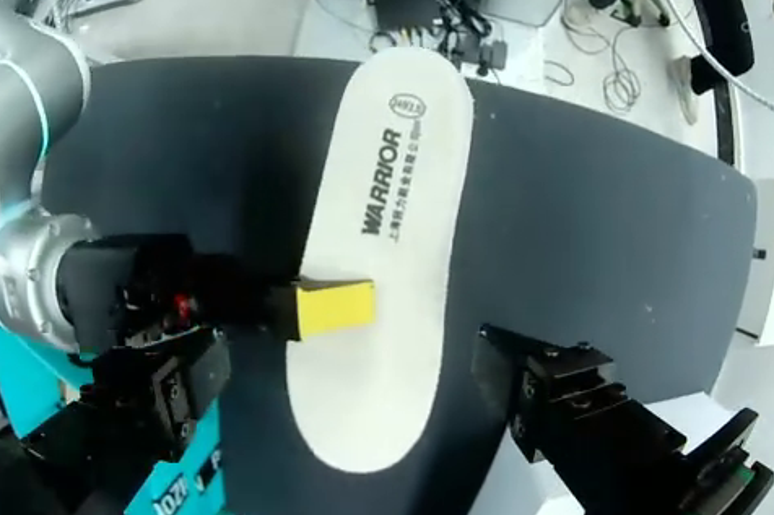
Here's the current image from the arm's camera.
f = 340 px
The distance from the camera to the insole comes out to 16.4 centimetres.
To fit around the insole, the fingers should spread 7.0 centimetres.
